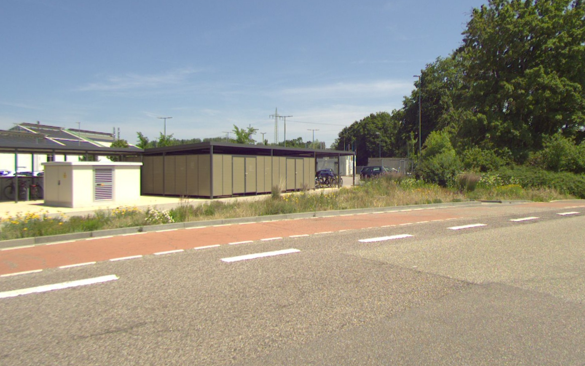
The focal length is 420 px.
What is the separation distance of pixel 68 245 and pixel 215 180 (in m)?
13.7

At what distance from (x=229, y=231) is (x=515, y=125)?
23.0m

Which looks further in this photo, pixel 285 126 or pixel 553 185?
pixel 285 126

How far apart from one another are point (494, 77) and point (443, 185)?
9003 mm

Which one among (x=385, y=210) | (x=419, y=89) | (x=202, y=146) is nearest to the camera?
(x=385, y=210)

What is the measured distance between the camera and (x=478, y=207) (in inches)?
592

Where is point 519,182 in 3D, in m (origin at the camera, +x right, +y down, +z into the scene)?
(12.15, -0.04, 21.78)

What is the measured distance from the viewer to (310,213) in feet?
41.0

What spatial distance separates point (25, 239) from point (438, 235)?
8348mm

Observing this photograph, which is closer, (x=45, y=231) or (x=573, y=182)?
(x=45, y=231)

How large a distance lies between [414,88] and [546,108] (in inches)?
1074

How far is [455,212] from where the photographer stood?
13.5 meters

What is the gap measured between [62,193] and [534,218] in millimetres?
17474

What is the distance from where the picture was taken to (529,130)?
84.4 ft

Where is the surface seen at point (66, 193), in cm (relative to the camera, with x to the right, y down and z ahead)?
(-912, 40, 1748)

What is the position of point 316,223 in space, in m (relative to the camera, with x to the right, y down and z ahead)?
(0.61, 0.99, 10.58)

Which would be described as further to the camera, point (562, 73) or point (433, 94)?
point (433, 94)

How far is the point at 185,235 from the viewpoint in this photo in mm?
8884

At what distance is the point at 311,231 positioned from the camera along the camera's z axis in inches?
365

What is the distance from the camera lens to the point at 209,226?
33.3 feet

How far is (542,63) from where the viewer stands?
96.7 ft

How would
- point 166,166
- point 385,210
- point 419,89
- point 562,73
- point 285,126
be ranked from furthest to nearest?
point 285,126, point 419,89, point 562,73, point 166,166, point 385,210

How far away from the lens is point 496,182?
67.7 feet
